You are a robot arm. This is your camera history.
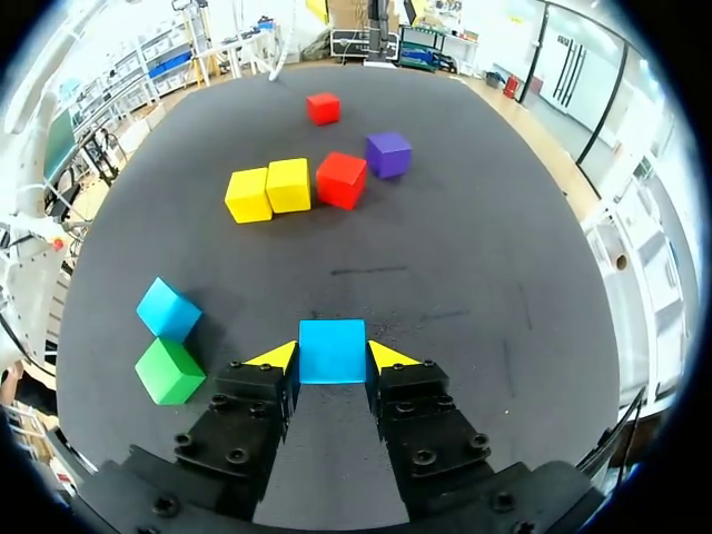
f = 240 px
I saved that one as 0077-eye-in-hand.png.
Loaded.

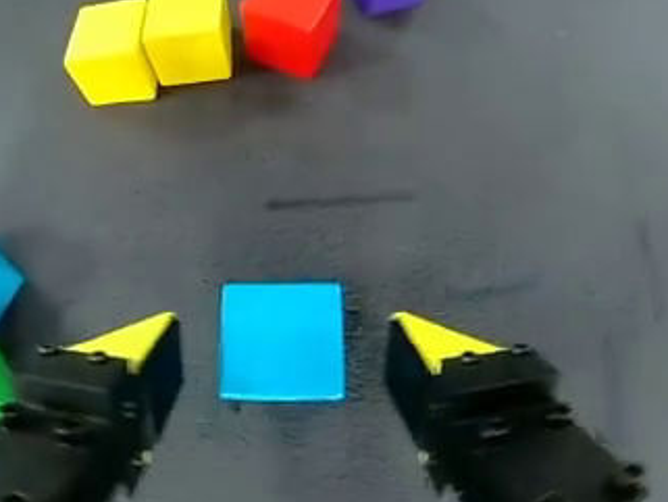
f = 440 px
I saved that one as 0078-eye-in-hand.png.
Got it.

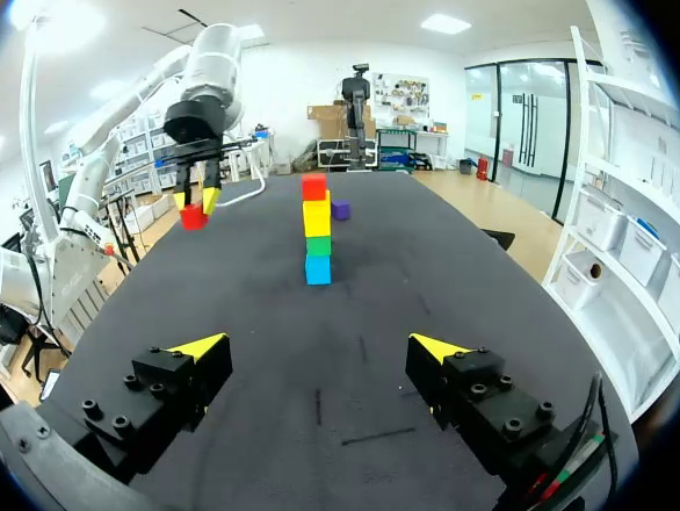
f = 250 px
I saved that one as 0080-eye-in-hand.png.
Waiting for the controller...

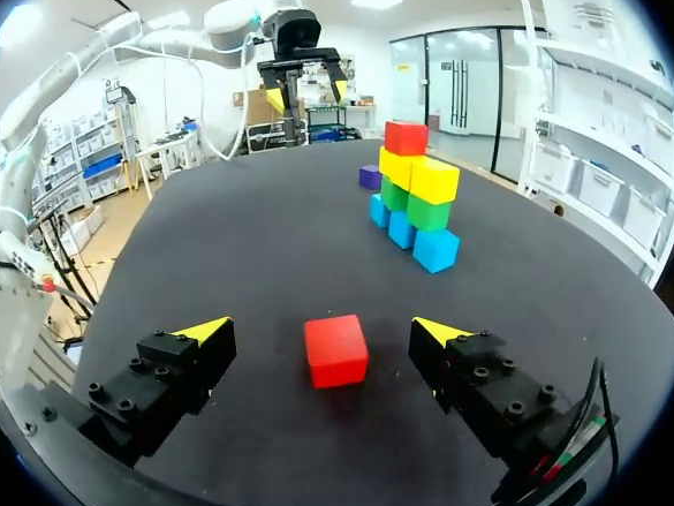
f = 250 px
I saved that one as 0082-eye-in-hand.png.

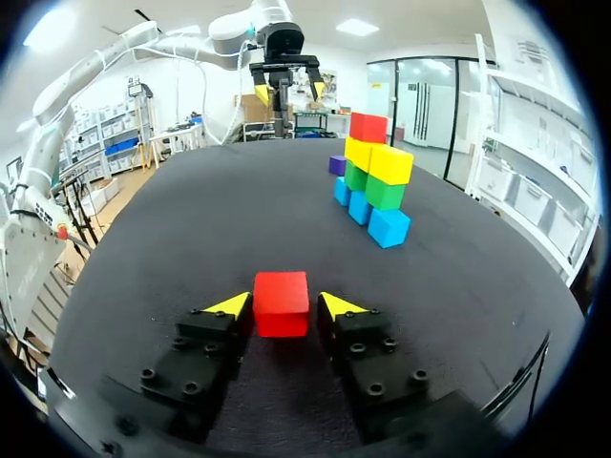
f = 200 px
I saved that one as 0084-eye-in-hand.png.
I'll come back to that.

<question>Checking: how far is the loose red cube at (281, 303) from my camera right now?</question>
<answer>The estimated depth of the loose red cube at (281, 303) from the camera is 9.6 cm.</answer>
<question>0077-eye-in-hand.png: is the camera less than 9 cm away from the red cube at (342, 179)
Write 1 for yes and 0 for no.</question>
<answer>0</answer>
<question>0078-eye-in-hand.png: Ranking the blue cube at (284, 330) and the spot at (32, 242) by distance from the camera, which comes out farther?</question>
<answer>Measured from the camera, the farther of the blue cube at (284, 330) and the spot at (32, 242) is the spot at (32, 242).</answer>
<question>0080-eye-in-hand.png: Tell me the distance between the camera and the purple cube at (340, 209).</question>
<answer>The depth of the purple cube at (340, 209) is 47.3 cm.</answer>
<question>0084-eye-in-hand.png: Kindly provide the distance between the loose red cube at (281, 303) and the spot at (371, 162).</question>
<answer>Measured in 3D, the distance from the loose red cube at (281, 303) to the spot at (371, 162) is 15.5 cm.</answer>
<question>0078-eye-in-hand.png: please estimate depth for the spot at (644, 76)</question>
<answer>The depth of the spot at (644, 76) is 18.0 cm.</answer>
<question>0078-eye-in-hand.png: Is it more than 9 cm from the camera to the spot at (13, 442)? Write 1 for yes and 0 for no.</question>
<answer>0</answer>
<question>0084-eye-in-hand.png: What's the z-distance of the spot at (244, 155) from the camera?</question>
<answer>The z-distance from the camera to the spot at (244, 155) is 48.1 cm.</answer>
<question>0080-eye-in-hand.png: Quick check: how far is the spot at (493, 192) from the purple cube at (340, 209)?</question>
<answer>A straight line from the spot at (493, 192) to the purple cube at (340, 209) would be 380.2 cm long.</answer>
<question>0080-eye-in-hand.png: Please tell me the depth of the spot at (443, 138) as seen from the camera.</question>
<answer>The spot at (443, 138) lies at roughly 429.7 cm from the camera.</answer>
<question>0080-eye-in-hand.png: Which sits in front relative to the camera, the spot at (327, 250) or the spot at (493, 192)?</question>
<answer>Of the two, the spot at (327, 250) and the spot at (493, 192), the one nearest the camera is the spot at (327, 250).</answer>
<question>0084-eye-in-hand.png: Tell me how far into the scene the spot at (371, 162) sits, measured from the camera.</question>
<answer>By my estimate, the spot at (371, 162) is 18.1 cm from the camera.</answer>
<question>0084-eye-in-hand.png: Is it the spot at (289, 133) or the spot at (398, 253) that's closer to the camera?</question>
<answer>Looking at the spot at (289, 133) and the spot at (398, 253), what sits nearer the lens is the spot at (398, 253).</answer>
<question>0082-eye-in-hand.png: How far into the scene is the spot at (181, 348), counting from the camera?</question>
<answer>From where the picture was taken, the spot at (181, 348) is about 6.2 cm away.</answer>
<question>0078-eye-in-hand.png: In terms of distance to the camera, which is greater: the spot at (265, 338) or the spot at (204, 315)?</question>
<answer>Checking the spot at (265, 338) against the spot at (204, 315), the farther from the camera turns out to be the spot at (204, 315).</answer>
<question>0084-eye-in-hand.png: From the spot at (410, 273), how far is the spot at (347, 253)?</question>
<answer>The distance from the spot at (410, 273) to the spot at (347, 253) is 6.2 cm.</answer>
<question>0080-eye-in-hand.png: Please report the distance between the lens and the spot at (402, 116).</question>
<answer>Measured from the camera, the spot at (402, 116) is 407.6 cm away.</answer>
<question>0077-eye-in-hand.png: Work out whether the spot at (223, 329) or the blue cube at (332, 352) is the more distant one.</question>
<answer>Of the spot at (223, 329) and the blue cube at (332, 352), the more remote from the camera is the spot at (223, 329).</answer>
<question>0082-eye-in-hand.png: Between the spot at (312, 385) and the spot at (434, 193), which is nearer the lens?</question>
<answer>Of the spot at (434, 193) and the spot at (312, 385), the lower depth value goes to the spot at (312, 385).</answer>
